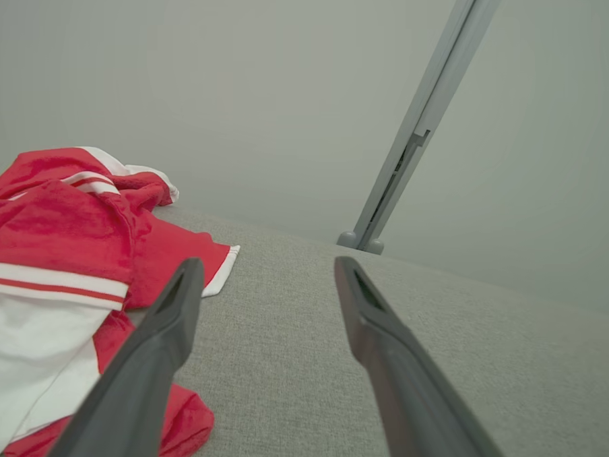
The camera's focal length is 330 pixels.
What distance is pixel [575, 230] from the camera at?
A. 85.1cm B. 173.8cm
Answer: A.
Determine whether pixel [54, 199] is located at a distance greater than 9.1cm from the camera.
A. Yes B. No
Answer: A.
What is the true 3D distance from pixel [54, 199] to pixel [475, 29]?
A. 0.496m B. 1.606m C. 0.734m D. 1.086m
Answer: C.
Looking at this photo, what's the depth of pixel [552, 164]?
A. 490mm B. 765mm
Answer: B.
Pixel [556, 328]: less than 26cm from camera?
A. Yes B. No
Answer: B.
